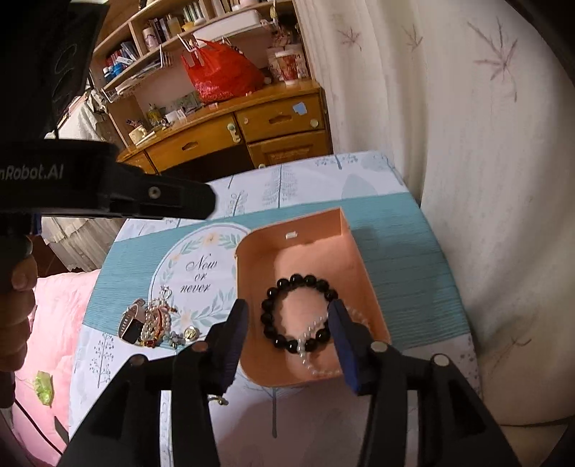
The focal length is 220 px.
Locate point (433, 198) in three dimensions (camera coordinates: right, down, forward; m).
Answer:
(0.185, -0.063, 0.234)

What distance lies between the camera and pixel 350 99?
410 mm

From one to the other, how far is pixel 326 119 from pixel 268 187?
1.815 feet

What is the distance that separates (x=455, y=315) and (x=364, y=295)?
4.37 inches

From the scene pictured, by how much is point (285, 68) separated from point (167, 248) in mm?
887

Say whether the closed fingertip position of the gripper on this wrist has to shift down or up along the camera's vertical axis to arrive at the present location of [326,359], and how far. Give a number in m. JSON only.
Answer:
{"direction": "down", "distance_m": 0.072}

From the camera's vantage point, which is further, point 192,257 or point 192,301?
point 192,257

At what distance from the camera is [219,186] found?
442 mm

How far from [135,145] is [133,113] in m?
0.376

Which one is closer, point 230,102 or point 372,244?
point 372,244

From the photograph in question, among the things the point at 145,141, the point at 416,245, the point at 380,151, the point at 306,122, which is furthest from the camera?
the point at 145,141

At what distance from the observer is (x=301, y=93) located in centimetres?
66.3

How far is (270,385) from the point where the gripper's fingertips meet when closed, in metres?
0.078

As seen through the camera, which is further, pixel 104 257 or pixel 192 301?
pixel 104 257

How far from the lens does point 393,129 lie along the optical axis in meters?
0.305

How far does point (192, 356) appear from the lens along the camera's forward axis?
2.78 inches

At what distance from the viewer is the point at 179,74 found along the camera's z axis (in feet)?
2.999

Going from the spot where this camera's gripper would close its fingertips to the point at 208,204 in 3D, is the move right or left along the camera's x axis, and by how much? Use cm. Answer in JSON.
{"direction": "left", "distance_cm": 4.4}

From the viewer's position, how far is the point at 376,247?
0.262 metres

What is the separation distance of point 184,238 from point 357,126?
46.1cm

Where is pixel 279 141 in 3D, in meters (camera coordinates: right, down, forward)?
(-0.037, -0.431, 0.823)

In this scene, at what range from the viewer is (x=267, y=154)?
0.870 m

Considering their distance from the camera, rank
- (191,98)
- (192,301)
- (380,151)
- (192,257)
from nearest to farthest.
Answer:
1. (192,301)
2. (192,257)
3. (380,151)
4. (191,98)

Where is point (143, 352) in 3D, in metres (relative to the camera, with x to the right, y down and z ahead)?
(-0.204, 0.149, 0.236)

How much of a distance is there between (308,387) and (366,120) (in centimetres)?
53.5

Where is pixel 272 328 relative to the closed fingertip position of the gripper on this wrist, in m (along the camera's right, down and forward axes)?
(-0.017, 0.047, 0.088)

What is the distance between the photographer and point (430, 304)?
0.649 feet
